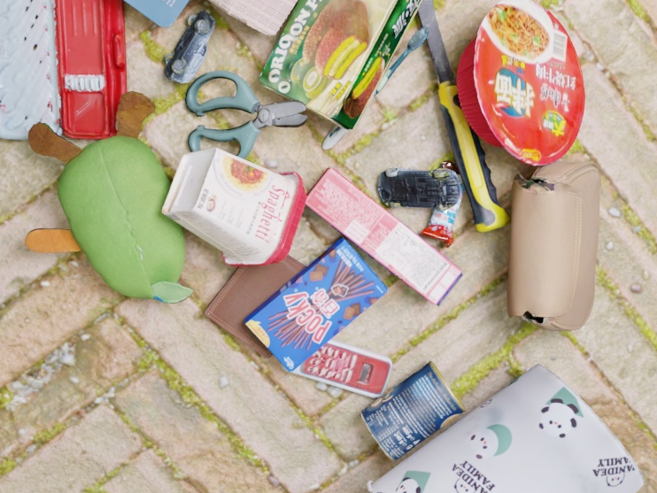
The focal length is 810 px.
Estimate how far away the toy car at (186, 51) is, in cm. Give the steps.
Endpoints: (209, 13), (172, 81)
Actual size ≈ 9.1 cm
Size in the image = √((209 − 172)² + (81 − 13)²) = 77 px
Distance from the camera = focal length × actual size / size in the image = 810 × 9.1 / 77 = 95.7 cm
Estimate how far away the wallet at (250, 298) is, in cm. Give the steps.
Endpoints: (292, 257), (256, 352)
Actual size ≈ 12.6 cm
Size in the image = √((292 − 256)² + (352 − 257)²) = 102 px
Distance from the camera = focal length × actual size / size in the image = 810 × 12.6 / 102 = 100.1 cm
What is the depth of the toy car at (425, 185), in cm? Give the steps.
Endpoints: (377, 189), (463, 187)
Actual size ≈ 10.4 cm
Size in the image = √((463 − 377)² + (189 − 187)²) = 86 px
Distance from the camera = focal length × actual size / size in the image = 810 × 10.4 / 86 = 98.0 cm
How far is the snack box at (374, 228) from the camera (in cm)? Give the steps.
Endpoints: (315, 184), (451, 290)
Actual size ≈ 21.0 cm
Size in the image = √((451 − 315)² + (290 − 184)²) = 172 px
Distance from the camera = focal length × actual size / size in the image = 810 × 21.0 / 172 = 98.9 cm
